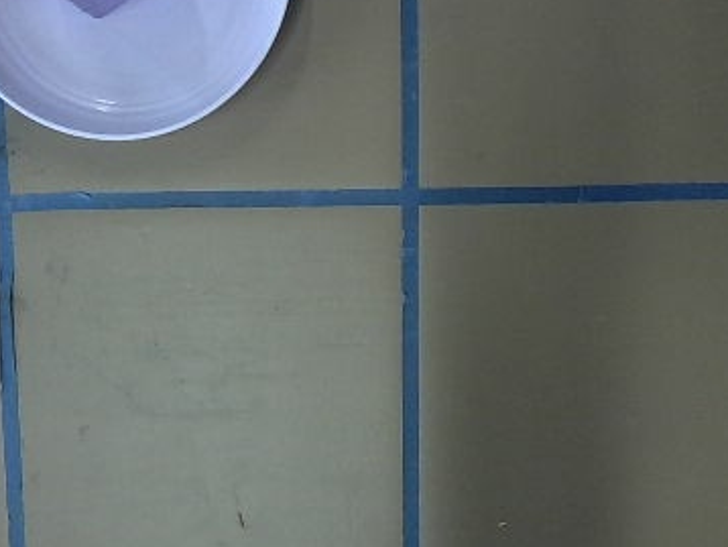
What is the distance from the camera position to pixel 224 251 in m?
0.555

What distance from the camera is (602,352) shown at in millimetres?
558

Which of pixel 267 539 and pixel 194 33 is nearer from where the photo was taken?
pixel 194 33

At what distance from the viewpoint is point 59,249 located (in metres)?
0.556

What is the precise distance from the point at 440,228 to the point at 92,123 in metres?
0.208

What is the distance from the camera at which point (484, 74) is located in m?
0.541

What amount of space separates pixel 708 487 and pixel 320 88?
329 millimetres

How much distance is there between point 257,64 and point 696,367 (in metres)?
0.309

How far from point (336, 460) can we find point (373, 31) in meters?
0.254

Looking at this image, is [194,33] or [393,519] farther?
[393,519]

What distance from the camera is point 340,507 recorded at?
1.872 ft

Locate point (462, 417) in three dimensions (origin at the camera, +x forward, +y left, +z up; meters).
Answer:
(0.563, -0.059, -0.086)

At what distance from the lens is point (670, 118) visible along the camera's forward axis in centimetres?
54.2

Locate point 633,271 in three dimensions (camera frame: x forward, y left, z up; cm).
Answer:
(55.2, -15.7, 0.1)

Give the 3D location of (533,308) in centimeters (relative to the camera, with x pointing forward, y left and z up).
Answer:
(55.6, -10.0, -2.0)

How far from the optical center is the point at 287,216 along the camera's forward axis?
0.552 metres

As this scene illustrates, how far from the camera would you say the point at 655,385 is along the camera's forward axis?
1.836 feet

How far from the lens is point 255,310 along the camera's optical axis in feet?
1.831

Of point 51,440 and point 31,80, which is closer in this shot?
point 31,80

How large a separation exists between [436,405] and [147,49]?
26.8cm

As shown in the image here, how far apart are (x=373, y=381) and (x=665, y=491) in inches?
7.33
